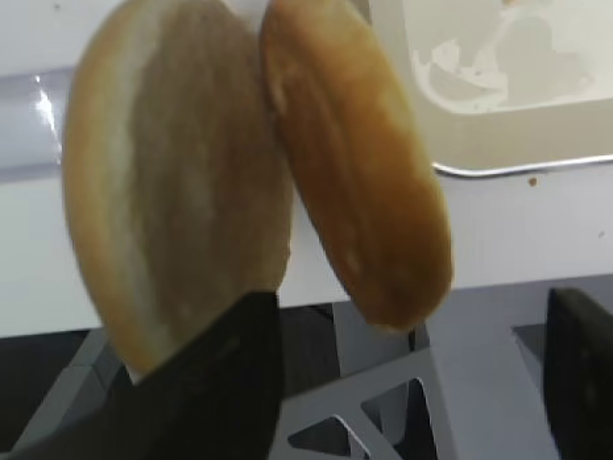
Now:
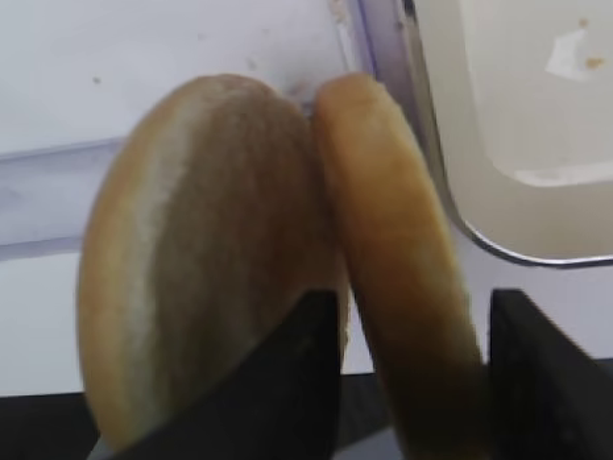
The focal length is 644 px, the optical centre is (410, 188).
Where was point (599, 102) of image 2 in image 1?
[512, 35]
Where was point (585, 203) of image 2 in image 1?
[502, 126]
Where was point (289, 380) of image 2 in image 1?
on the gripper
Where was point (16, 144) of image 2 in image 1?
out of view
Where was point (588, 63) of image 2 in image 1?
[503, 0]
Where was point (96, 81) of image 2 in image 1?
[55, 5]
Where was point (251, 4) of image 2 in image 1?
out of view
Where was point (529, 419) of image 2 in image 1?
on the gripper
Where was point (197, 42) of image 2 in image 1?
out of view
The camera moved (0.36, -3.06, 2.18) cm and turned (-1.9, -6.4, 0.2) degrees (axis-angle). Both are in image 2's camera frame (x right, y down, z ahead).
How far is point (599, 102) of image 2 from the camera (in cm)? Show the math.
Match in image 1: (512, 35)
Lens distortion: small
Without the rotation = (512, 35) rotated by (1.9, 6.4, -0.2) degrees = (588, 8)
Shift in y = 8 - 102 = -94 px
Pixels from centre = 8 - 188 = -180 px
Depth = (focal length · move down - pixels from centre · move ahead) / shift = (644 · (-3.06) - (-180) · 2.18) / (-94) = (-1970.64 - (-392.4)) / (-94) = -1578.24 / (-94) = 16.8 cm
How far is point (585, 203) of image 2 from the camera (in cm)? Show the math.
Match in image 1: (502, 126)
Lens distortion: small
Without the rotation = (502, 126) rotated by (1.9, 6.4, -0.2) degrees = (577, 102)
Shift in y = 102 - 203 = -101 px
Pixels from centre = 102 - 188 = -86 px
Depth = (focal length · move down - pixels from centre · move ahead) / shift = (644 · (-3.06) - (-86) · 2.18) / (-101) = (-1970.64 - (-187.48)) / (-101) = -1783.16 / (-101) = 17.7 cm
